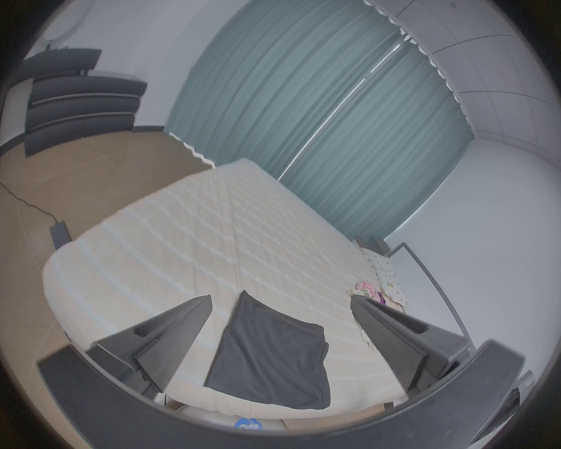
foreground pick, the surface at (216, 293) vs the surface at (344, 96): surface at (216, 293)
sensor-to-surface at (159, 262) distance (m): 0.283
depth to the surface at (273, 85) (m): 1.229
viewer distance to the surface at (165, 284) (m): 0.264
